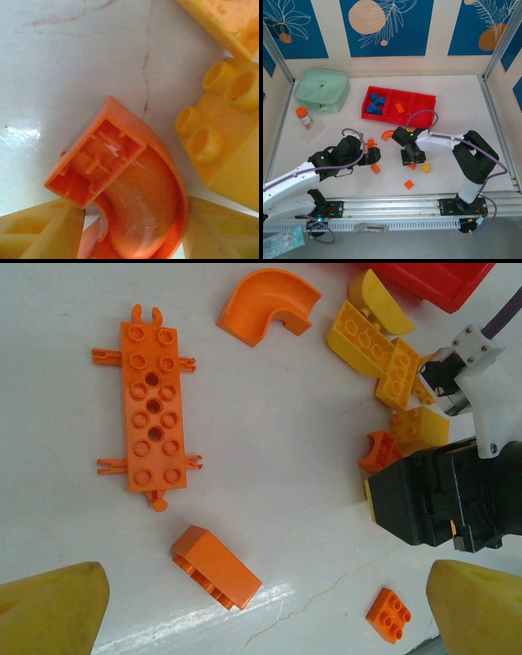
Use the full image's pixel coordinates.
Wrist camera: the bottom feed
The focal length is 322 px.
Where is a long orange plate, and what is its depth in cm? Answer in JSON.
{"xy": [151, 410], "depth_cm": 18.6}
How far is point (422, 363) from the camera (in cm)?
31.7
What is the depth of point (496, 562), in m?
0.359
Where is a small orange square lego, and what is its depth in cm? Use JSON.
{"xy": [388, 615], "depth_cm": 26.1}
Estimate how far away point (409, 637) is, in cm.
28.5
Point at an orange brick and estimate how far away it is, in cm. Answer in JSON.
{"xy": [216, 567], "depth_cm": 17.6}
